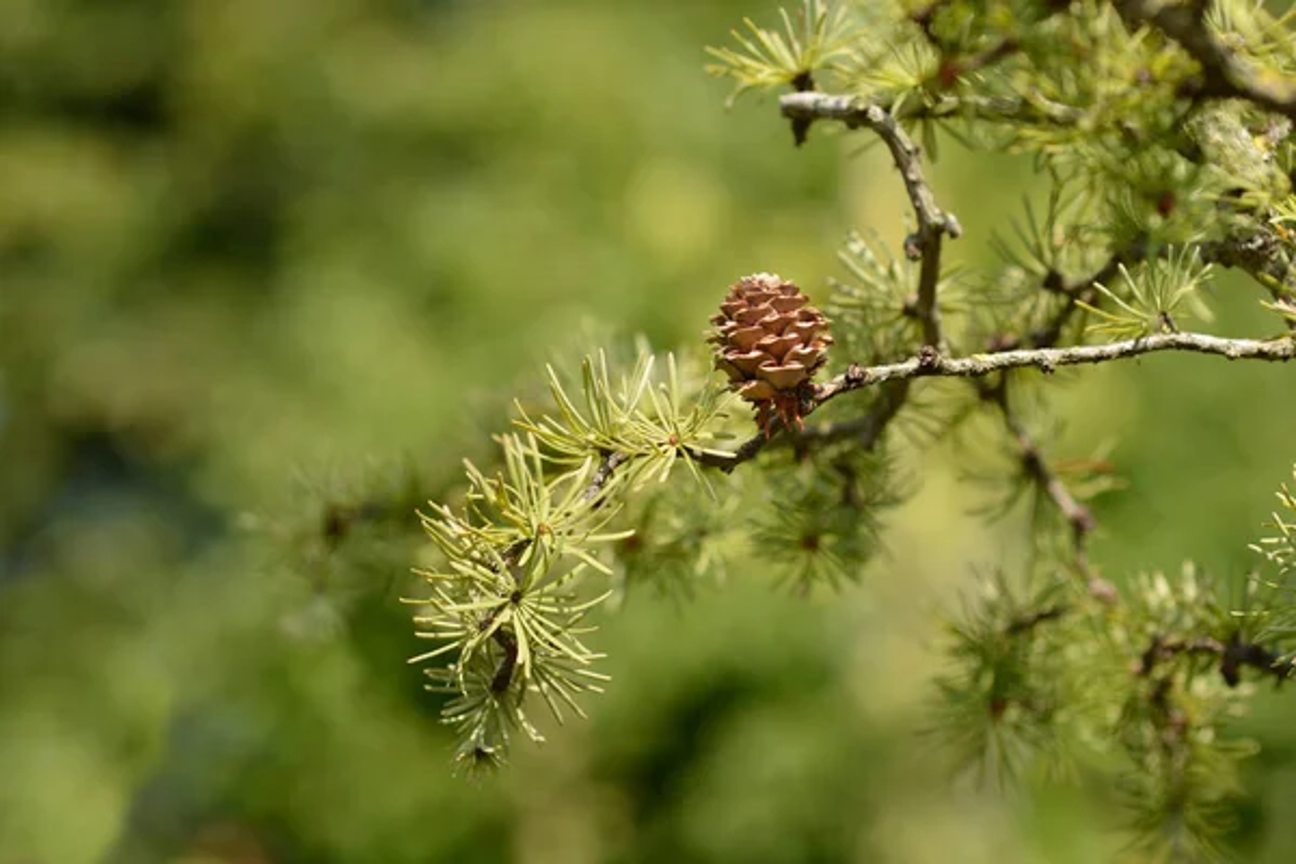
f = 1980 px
(1) How far back from the lens is the thin twig @ column 912, row 184 in mm? Roughly is fine. Don't use digits.
Solution: three hundred ninety millimetres
(2) What is the depth value of the conifer branch @ column 981, row 368 in mm? Roughly is fine. Don't use digits.
Solution: three hundred sixty-five millimetres
(3) depth from camera for the blurred branch @ column 1048, row 484
Answer in mm. Roughly is fine. Don't use digits.
Solution: four hundred eighty-one millimetres
